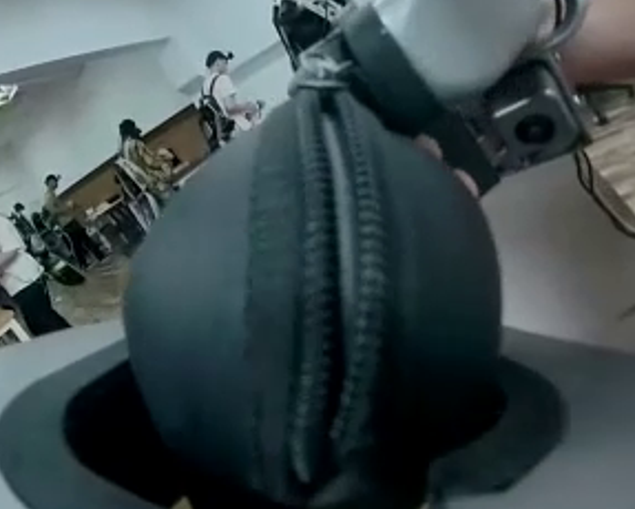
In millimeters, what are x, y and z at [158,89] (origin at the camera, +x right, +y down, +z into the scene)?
(-1959, -1924, 3428)

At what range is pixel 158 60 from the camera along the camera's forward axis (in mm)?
3143

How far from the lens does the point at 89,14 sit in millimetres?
1953

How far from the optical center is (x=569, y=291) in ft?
1.216

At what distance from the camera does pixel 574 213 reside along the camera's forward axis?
1.462ft

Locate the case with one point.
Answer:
(313, 288)

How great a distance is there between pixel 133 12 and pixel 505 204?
3546 mm

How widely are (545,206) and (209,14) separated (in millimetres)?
3499

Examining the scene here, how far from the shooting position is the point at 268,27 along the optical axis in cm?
265.3

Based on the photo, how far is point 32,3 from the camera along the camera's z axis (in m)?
1.512

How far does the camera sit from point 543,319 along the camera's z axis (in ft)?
1.205

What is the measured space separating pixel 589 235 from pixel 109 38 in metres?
3.319

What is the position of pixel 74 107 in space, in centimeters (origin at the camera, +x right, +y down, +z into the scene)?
(-362.4, -196.1, 384.4)

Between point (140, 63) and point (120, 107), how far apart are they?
784mm

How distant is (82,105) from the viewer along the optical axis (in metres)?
3.807
